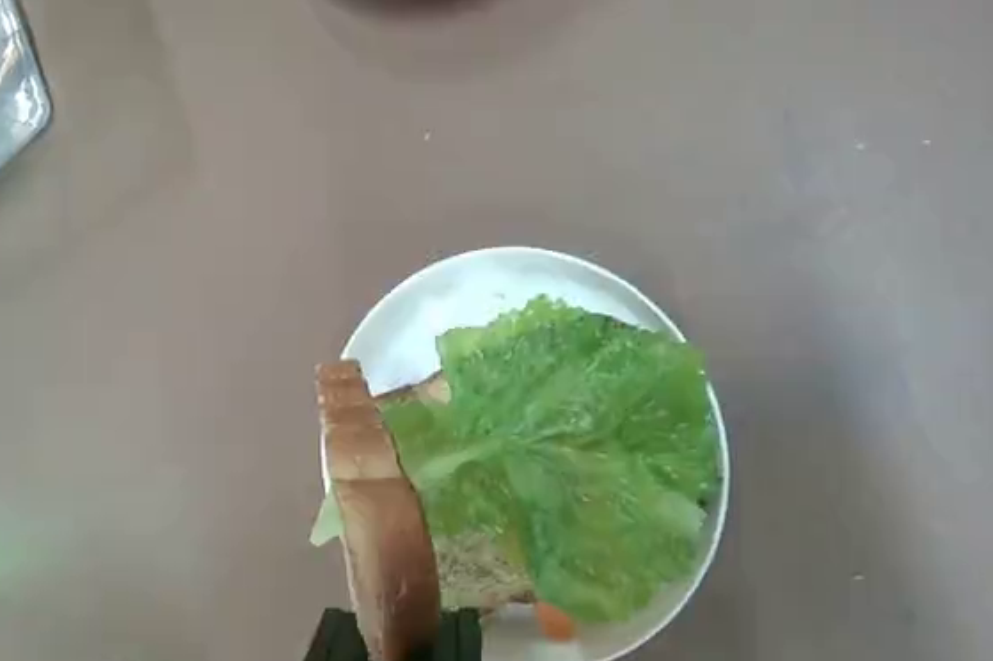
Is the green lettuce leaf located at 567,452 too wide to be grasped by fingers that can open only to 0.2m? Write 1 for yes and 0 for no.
0

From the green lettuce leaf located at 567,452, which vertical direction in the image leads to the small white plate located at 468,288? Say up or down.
up

